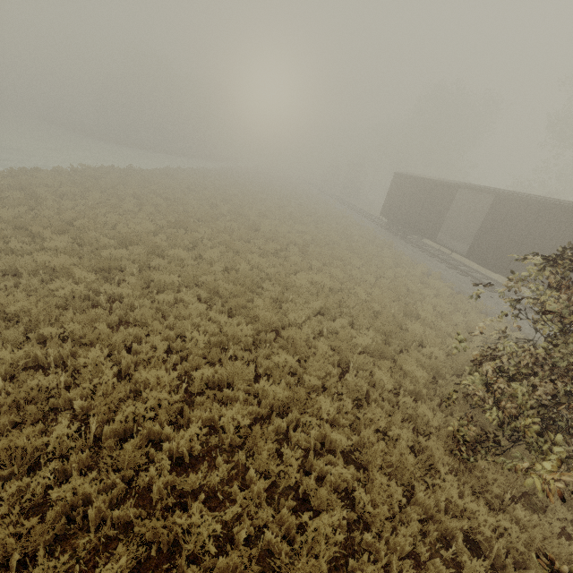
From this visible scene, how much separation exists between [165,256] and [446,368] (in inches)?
409

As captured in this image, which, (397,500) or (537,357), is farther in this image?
(537,357)

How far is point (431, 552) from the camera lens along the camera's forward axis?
430cm

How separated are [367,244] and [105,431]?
1823 cm

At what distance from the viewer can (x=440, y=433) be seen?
590 cm

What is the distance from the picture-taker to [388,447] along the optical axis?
555 centimetres

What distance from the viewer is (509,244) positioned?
13898mm

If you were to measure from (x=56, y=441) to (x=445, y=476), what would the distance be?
625 cm

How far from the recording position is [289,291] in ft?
34.4

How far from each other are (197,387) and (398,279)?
1105 centimetres

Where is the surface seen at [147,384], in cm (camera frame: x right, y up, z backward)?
(-271, -191, -559)

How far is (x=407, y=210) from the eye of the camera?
71.8 feet

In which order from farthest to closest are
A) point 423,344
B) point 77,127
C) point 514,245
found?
point 77,127 → point 514,245 → point 423,344

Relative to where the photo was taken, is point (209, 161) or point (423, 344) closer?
point (423, 344)

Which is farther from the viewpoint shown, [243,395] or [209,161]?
[209,161]

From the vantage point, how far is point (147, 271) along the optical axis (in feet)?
29.7

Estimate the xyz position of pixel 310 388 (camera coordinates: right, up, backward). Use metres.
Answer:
(0.55, -2.37, -6.68)

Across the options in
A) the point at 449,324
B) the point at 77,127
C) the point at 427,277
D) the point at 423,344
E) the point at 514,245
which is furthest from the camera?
the point at 77,127

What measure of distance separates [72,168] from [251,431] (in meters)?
23.4

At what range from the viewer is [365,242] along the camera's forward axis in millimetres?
20328

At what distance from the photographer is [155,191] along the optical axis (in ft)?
64.1

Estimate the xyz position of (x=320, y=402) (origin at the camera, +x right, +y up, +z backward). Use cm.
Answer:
(70, -240, -594)

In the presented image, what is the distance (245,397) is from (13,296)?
632cm
